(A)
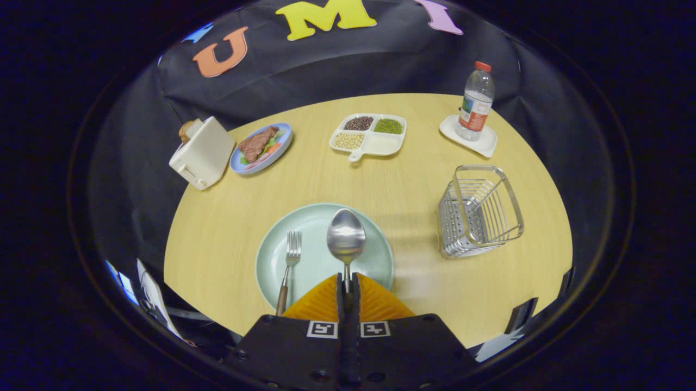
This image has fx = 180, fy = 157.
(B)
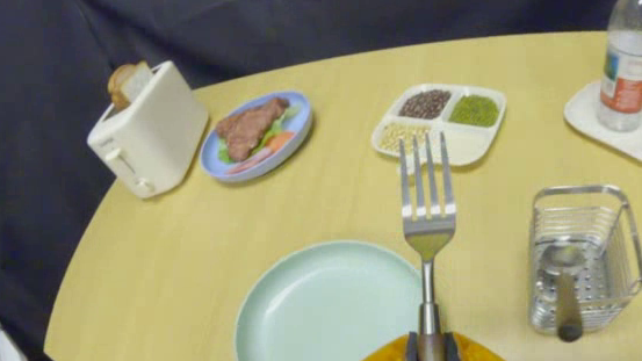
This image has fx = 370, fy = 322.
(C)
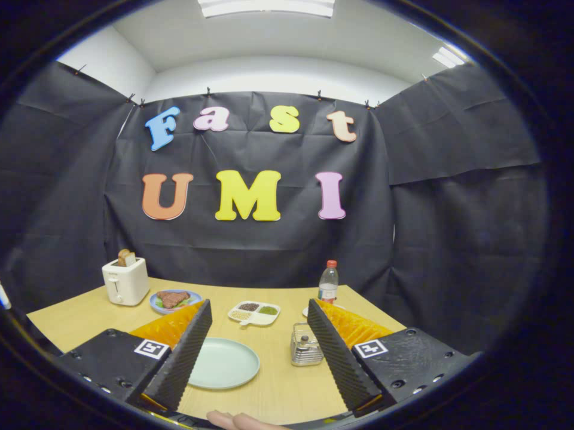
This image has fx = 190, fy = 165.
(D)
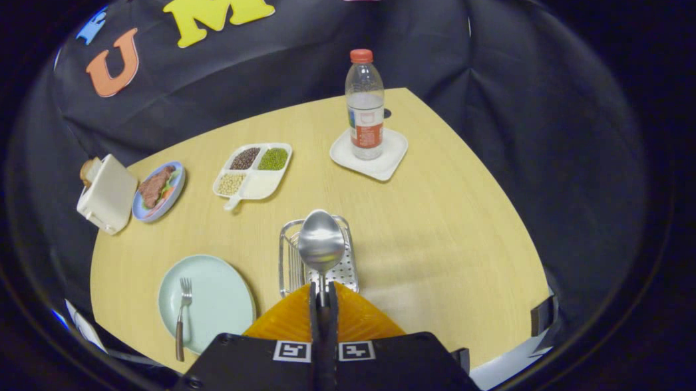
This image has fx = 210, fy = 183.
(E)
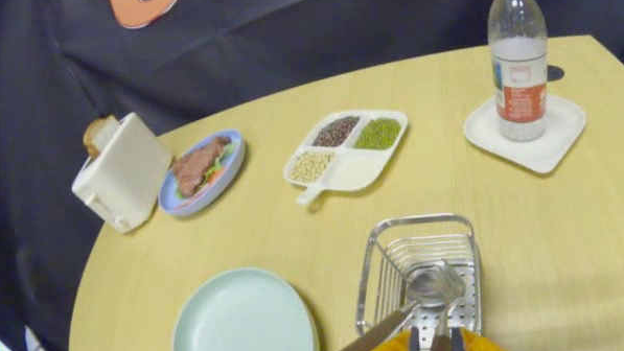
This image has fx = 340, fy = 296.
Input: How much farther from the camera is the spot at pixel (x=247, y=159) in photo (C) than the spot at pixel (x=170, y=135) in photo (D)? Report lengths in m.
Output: 0.416
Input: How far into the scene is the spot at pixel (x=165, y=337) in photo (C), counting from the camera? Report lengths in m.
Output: 0.064
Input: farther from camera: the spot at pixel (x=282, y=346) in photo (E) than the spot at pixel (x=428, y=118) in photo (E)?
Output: no
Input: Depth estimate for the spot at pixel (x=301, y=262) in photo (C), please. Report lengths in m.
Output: 1.045
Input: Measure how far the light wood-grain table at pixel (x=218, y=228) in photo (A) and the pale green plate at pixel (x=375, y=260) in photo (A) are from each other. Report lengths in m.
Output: 0.347
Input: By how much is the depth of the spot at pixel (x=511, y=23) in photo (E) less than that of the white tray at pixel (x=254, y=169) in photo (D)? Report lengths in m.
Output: 0.155
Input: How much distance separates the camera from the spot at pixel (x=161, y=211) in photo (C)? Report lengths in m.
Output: 0.912
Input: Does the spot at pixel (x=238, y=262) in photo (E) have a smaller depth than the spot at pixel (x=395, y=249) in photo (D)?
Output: no
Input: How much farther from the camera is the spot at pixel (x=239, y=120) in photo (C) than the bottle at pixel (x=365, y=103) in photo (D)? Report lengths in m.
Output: 0.736
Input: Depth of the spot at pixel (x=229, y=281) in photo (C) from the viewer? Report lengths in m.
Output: 0.959
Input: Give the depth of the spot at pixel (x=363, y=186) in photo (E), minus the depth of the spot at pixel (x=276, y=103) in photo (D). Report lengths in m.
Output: -0.300
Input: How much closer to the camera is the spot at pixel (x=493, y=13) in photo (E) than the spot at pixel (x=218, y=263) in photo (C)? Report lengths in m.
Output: 0.699
